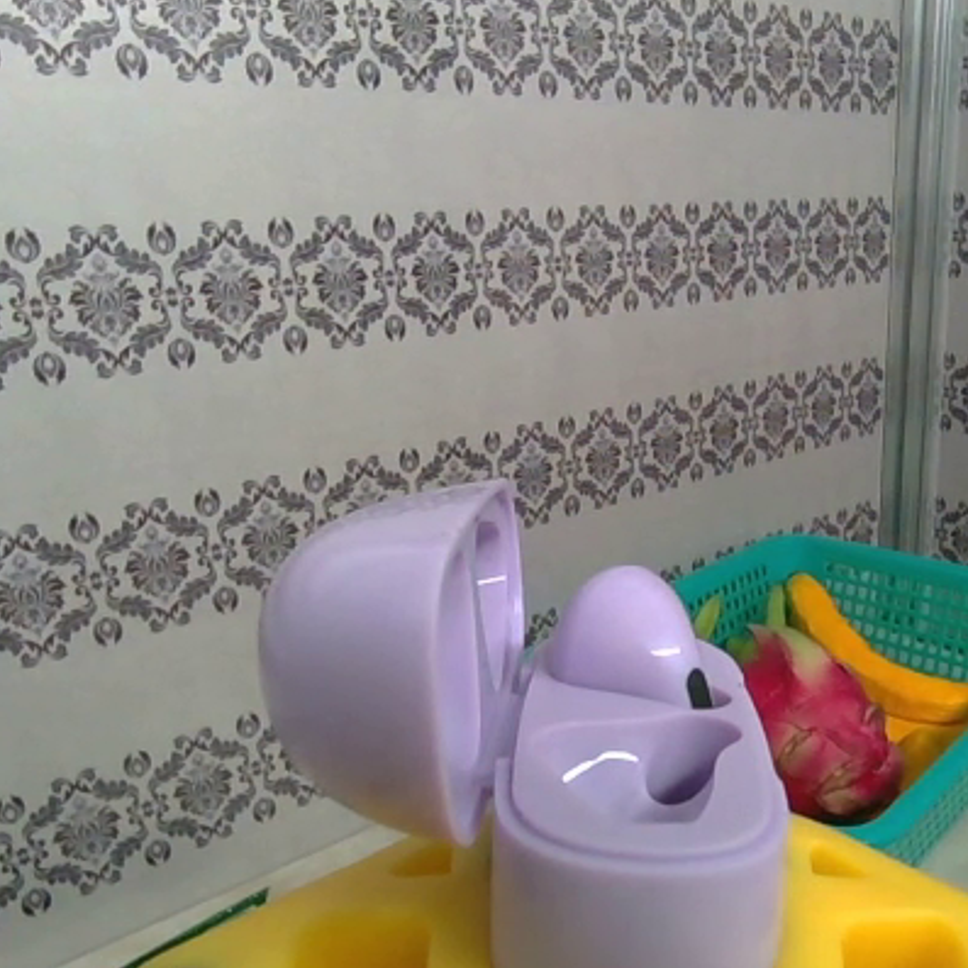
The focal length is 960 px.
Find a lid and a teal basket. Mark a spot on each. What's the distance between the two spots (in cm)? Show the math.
Lid: pixel (388, 632), depth ≈ 6.4 cm
Teal basket: pixel (937, 615), depth ≈ 71.5 cm
Offset across the image ≈ 25.9 cm
Depth offset = 71.5 − 6.4 = 65.1 cm
Straight-line distance = √(offset across the image² + depth offset²) = √(25.9² + 65.1²) = 70.1 cm
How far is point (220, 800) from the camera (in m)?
0.546
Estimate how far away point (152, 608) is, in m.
0.500
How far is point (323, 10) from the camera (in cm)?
49.3
